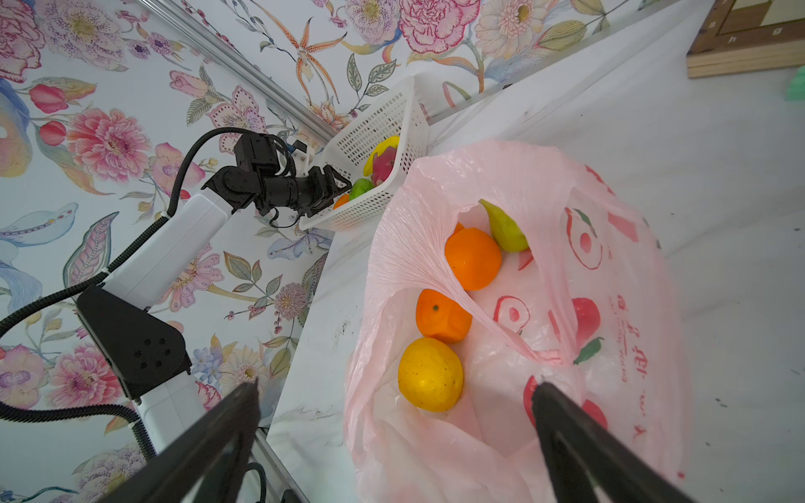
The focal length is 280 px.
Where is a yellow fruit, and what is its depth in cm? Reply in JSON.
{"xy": [432, 372], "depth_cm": 32.9}
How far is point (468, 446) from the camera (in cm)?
25.6
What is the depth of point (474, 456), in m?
0.251
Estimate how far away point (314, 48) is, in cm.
60.8
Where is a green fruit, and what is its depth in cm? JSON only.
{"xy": [507, 233], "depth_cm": 33.8}
